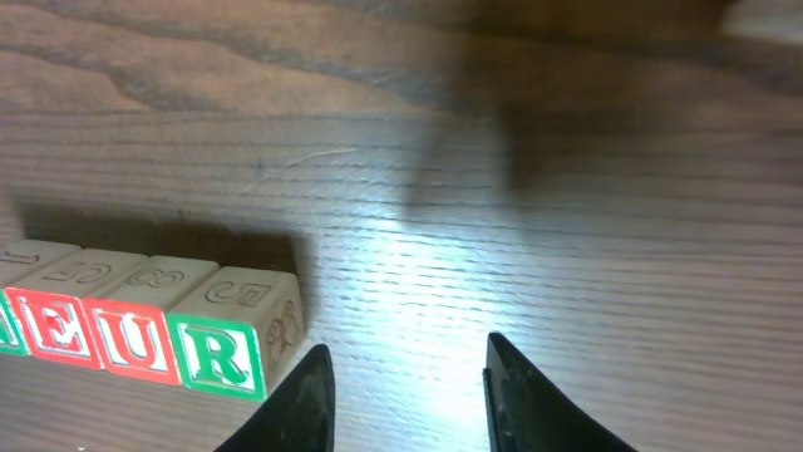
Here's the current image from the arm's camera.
Distance between the block at [235, 324] and the wooden cube at [45, 294] please
(a) 5 cm
(b) 7 cm
b
